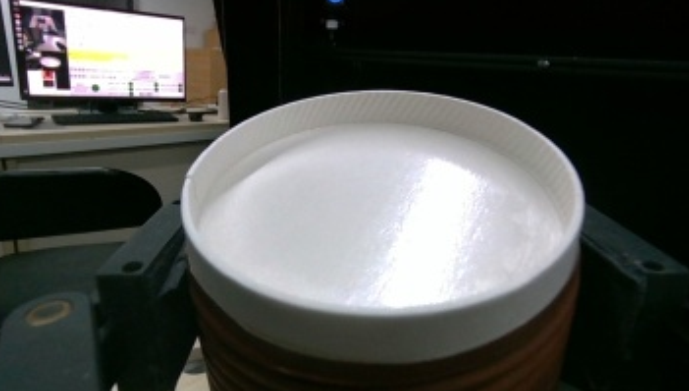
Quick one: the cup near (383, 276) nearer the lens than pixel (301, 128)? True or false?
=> true
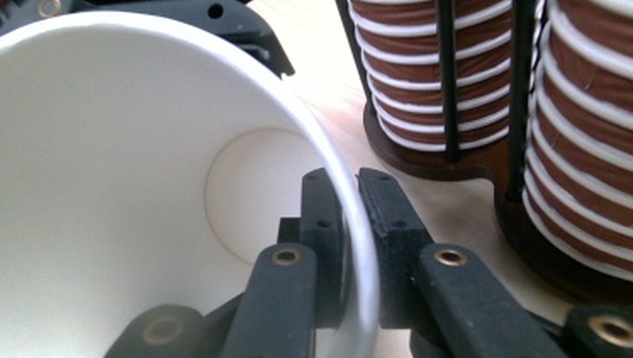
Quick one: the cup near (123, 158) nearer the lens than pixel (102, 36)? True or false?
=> false
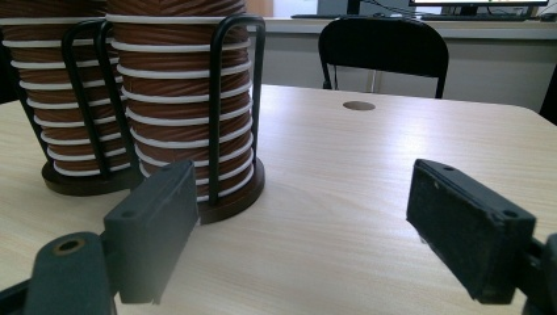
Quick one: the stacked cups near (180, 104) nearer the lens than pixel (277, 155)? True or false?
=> true
